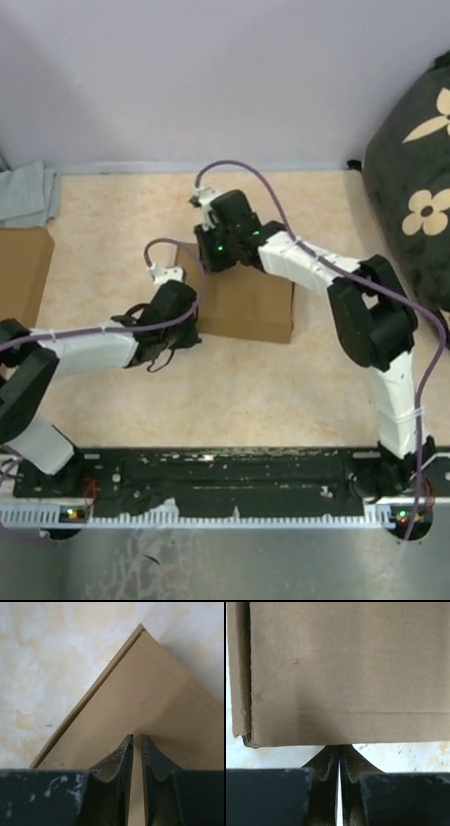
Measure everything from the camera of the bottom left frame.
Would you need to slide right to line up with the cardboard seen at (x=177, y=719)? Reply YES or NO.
YES
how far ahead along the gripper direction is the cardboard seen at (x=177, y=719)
11 millimeters
